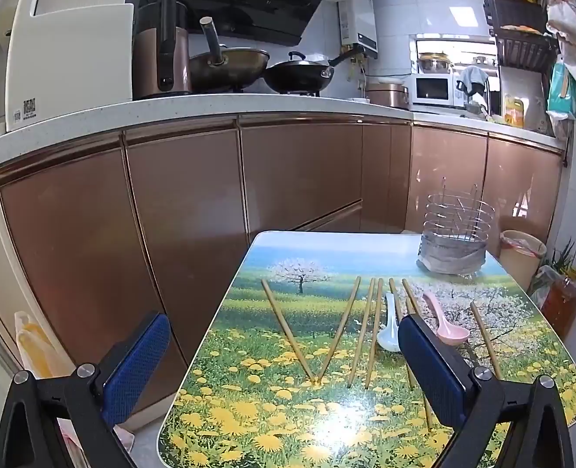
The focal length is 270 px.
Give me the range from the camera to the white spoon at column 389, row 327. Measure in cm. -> I'd estimate 34cm.
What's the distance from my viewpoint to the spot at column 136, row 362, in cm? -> 8cm.
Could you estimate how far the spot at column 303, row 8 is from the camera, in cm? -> It's roughly 99cm from the lens.
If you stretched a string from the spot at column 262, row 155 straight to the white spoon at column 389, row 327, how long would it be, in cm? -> The distance is about 48cm.
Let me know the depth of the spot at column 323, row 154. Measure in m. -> Roughly 0.80m.
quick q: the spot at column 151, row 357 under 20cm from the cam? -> yes
